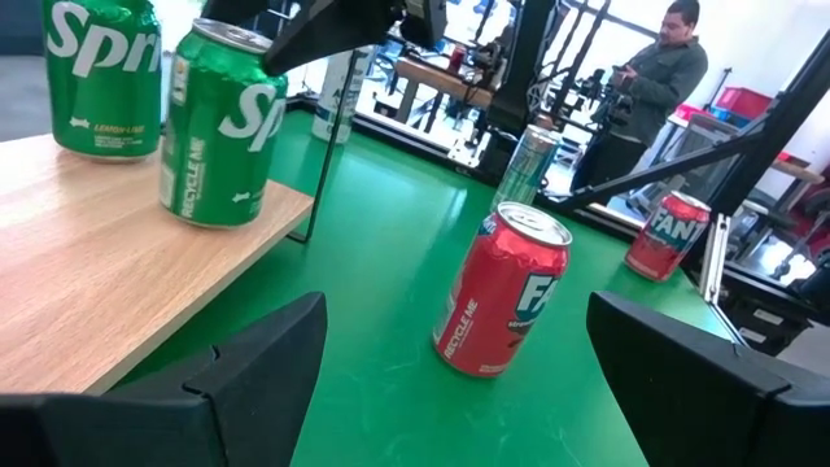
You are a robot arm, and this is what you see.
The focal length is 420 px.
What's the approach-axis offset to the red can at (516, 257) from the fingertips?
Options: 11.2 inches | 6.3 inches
6.3 inches
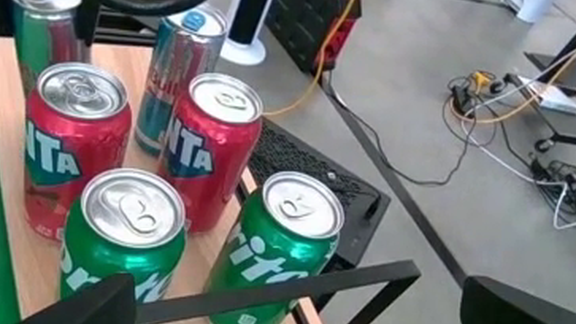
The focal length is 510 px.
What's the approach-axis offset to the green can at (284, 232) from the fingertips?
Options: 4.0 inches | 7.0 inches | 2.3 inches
7.0 inches
